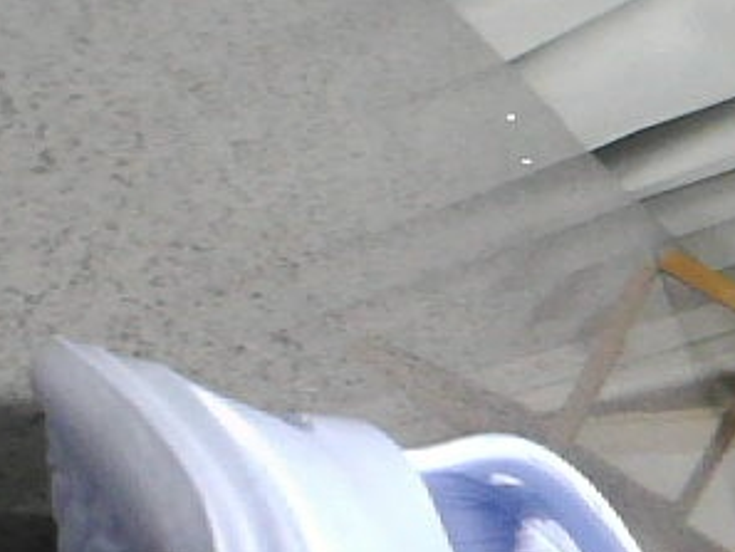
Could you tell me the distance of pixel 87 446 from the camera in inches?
4.93

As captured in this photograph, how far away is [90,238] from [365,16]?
0.271 metres

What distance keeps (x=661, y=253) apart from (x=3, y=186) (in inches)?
31.83

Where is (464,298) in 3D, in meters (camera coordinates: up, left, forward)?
(-0.010, -0.042, 0.537)

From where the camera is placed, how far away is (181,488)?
0.110m

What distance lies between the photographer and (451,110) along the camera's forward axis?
609 mm

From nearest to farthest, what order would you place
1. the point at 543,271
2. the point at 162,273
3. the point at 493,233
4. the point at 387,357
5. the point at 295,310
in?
the point at 162,273, the point at 295,310, the point at 387,357, the point at 493,233, the point at 543,271

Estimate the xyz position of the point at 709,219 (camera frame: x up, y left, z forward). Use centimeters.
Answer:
(4.7, -28.7, 107.4)

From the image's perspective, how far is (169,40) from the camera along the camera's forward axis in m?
0.361

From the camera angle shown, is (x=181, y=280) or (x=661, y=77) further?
(x=661, y=77)

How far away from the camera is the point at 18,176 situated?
273 millimetres

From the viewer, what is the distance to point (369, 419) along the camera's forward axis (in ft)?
1.342

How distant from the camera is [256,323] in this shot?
0.356 m

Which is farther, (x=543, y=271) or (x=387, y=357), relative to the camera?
(x=543, y=271)

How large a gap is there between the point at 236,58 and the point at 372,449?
10.16 inches

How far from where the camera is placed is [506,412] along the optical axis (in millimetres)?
542

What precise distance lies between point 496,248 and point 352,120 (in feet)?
0.490

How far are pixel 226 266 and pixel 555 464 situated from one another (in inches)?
4.41

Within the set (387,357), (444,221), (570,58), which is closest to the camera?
(387,357)

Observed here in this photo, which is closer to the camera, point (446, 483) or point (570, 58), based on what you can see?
point (446, 483)

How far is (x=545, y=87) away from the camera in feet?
2.606

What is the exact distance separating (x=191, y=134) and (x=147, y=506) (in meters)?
0.254

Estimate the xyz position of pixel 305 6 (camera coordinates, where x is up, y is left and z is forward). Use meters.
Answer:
(0.103, 0.024, 0.473)
